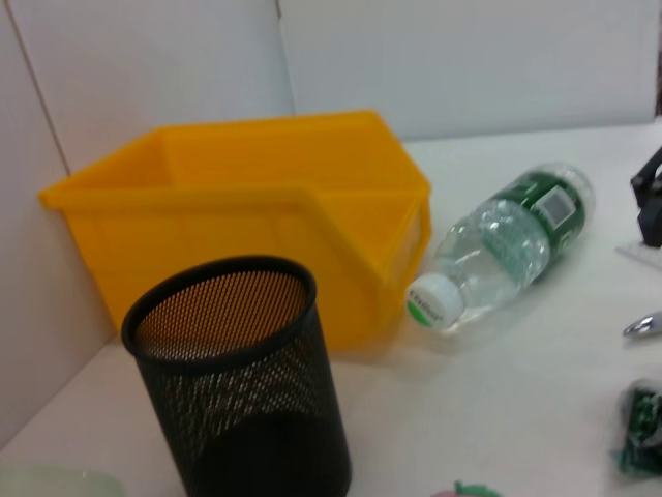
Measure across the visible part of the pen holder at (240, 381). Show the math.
Physical size ≈ 7.4 cm
Edges: (152, 403), (329, 369)
Apparent size = √((329 − 152)² + (403 − 369)²) = 180 px
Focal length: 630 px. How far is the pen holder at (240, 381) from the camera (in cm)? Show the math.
Distance from the camera = focal length × physical size / apparent size = 630 × 7.4 / 180 = 25.9 cm
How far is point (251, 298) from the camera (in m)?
0.296
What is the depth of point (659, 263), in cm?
42.4
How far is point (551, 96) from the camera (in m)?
0.701
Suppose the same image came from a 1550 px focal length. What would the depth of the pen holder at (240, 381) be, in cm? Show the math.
Distance from the camera = focal length × physical size / apparent size = 1550 × 7.4 / 180 = 63.7 cm
